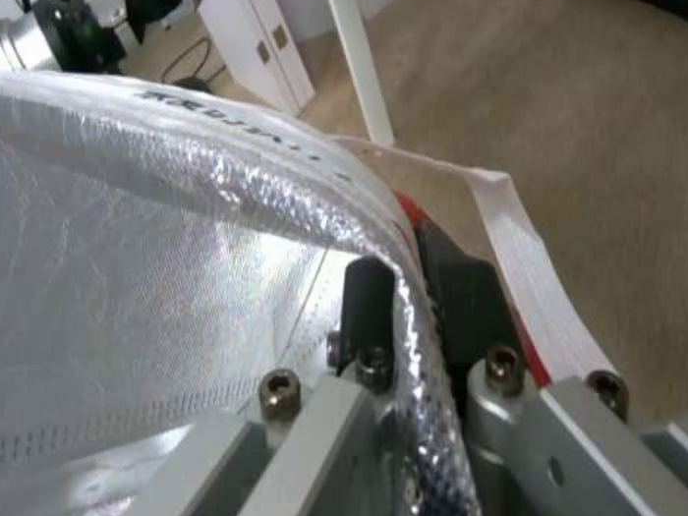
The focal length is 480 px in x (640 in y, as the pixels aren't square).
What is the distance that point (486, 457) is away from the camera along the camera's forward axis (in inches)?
3.60

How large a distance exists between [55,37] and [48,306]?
0.268m

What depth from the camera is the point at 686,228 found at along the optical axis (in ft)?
2.290

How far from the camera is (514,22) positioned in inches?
43.94

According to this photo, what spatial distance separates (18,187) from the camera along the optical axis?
0.172 metres

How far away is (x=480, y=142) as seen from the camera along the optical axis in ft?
3.216

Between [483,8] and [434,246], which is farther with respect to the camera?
[483,8]

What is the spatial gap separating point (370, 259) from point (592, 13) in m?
1.126

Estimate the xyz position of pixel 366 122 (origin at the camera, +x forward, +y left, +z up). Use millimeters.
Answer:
(1076, -51, 231)

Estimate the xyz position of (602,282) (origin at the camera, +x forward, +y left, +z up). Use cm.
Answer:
(71.7, -40.1, -2.9)

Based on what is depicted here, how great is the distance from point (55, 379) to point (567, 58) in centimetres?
105.2

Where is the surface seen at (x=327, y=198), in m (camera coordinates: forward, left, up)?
(0.125, 0.004, 0.012)

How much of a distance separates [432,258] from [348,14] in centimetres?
87.3

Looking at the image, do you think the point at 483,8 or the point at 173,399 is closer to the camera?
the point at 173,399

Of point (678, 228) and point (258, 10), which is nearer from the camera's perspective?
point (678, 228)

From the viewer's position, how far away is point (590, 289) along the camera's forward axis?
720 mm

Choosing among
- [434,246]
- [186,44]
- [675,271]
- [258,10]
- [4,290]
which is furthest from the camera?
[186,44]

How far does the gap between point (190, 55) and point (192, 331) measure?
6.108ft

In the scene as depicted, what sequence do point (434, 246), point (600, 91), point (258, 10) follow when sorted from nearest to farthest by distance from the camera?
1. point (434, 246)
2. point (600, 91)
3. point (258, 10)

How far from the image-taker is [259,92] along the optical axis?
1374 millimetres

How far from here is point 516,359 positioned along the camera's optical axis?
0.095 metres

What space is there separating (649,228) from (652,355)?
0.566 feet

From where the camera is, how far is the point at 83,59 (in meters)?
0.389
